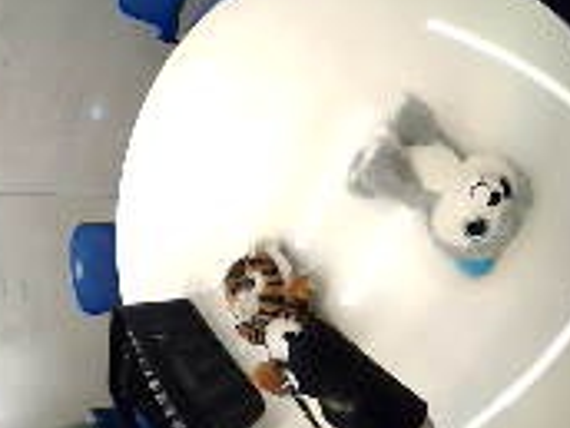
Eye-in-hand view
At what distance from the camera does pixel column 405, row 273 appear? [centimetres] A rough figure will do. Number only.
23
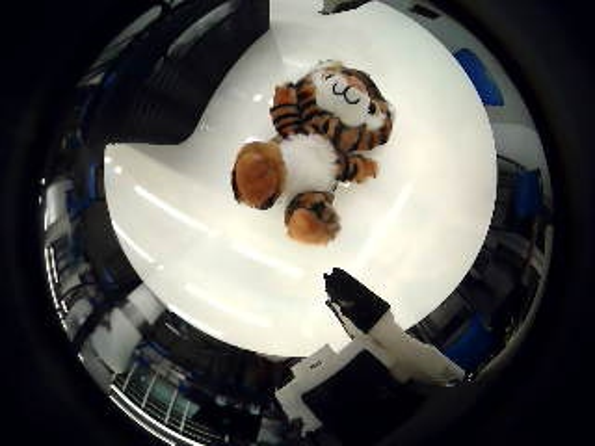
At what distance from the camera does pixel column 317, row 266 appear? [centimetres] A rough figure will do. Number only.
18
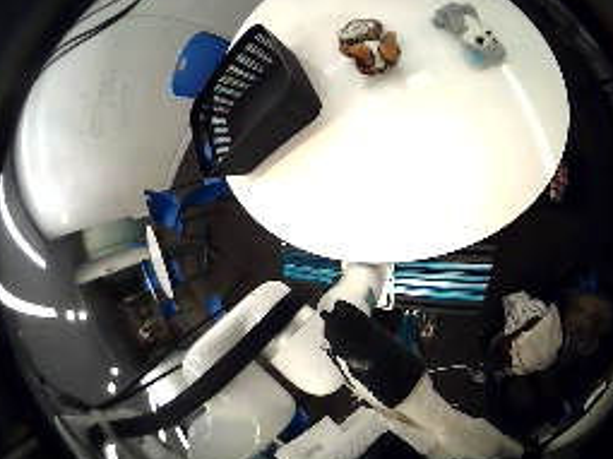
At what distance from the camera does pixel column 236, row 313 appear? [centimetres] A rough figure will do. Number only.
23
